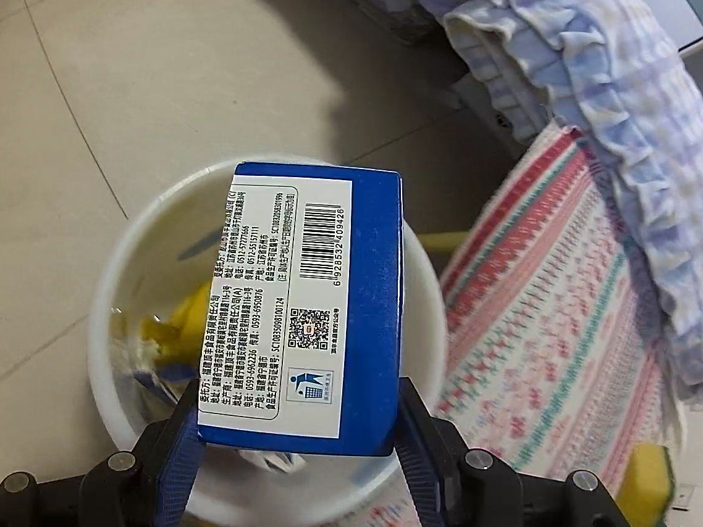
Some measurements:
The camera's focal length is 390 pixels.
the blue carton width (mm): 50
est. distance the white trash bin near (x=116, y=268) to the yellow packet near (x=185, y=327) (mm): 100
